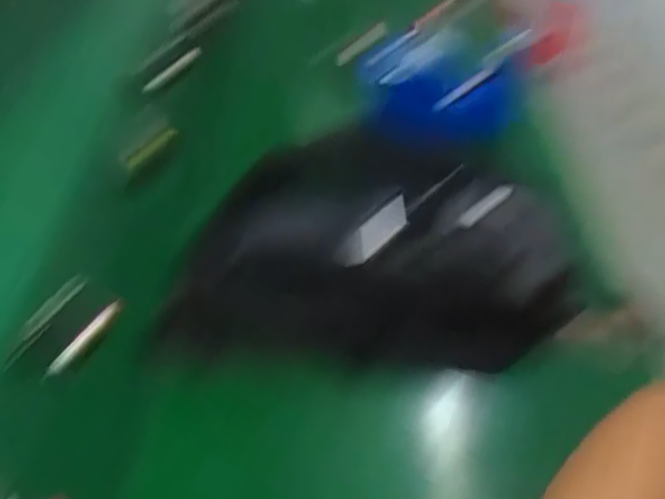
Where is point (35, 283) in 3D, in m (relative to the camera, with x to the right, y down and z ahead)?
(-0.351, 0.040, 0.772)

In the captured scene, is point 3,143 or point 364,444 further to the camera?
point 3,143

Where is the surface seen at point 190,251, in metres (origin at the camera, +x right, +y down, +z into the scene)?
(-0.099, 0.002, 0.456)

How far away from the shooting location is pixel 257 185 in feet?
1.46

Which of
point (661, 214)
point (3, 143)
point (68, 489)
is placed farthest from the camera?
point (661, 214)

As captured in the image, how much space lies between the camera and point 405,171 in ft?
1.67

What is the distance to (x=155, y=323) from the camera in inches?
18.23

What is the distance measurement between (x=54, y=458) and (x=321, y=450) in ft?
0.59

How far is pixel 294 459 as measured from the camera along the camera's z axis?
0.45 meters

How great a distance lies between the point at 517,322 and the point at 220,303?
0.667 feet

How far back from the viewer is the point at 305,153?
1.536ft

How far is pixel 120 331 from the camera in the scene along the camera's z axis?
460 mm

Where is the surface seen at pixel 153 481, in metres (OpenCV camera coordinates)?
(-0.122, 0.158, 0.445)

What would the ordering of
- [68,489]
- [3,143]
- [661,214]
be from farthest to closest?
[661,214] > [3,143] > [68,489]

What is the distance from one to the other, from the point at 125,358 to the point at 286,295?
0.404 feet

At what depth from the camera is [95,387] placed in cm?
45.4

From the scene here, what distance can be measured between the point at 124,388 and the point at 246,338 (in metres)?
0.09

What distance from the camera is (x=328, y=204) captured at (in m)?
0.47

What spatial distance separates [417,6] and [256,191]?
2.838ft

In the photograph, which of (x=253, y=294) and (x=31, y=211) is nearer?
(x=253, y=294)

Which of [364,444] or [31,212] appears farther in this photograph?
[31,212]

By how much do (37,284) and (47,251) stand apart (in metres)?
0.04

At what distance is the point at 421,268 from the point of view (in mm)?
439
